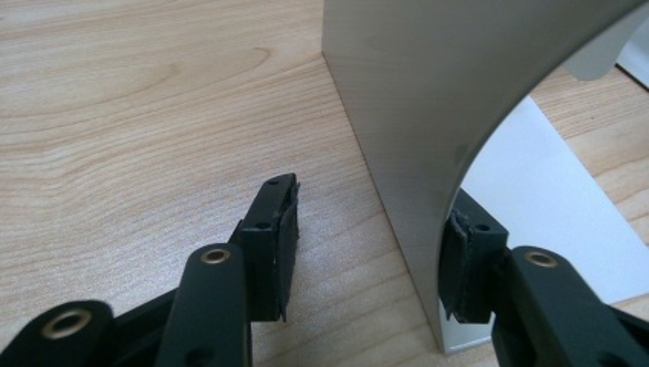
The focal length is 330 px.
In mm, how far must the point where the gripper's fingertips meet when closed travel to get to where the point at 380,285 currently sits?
27

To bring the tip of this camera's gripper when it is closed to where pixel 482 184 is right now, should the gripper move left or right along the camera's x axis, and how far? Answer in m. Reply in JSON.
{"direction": "right", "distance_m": 0.050}

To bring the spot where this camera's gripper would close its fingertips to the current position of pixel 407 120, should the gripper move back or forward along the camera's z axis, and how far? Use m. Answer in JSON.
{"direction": "back", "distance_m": 0.037}

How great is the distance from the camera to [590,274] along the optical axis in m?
0.11

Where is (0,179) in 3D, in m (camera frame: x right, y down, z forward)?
(-0.112, -0.001, 0.115)

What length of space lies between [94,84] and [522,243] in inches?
7.02

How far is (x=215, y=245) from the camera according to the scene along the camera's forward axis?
0.232 ft

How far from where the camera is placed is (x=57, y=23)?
15.9 cm

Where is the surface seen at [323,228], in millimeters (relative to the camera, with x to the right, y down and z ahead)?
(0, 15, 112)

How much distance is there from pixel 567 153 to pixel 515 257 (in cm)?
9.6

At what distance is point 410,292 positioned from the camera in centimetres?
10.3

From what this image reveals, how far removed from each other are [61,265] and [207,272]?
0.230 feet

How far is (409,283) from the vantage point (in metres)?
0.10

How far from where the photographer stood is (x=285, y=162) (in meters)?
0.12

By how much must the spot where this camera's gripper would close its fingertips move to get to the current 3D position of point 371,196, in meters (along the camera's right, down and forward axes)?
(0.007, -0.003, 0.006)

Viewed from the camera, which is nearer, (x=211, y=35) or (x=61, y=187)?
(x=61, y=187)

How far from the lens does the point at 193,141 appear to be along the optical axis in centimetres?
12.8

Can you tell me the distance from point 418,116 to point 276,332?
0.07 meters

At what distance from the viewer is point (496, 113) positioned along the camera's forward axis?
0.166 ft

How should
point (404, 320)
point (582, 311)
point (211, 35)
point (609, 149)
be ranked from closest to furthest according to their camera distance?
point (582, 311) < point (404, 320) < point (609, 149) < point (211, 35)

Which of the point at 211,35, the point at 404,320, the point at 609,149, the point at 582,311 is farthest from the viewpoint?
the point at 211,35

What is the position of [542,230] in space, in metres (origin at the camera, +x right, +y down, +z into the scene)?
(0.076, 0.016, 0.116)

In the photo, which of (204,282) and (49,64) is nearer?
(204,282)

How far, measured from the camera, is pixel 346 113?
0.14 m

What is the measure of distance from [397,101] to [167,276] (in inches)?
3.31

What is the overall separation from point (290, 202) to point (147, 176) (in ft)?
0.21

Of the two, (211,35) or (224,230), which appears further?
(211,35)
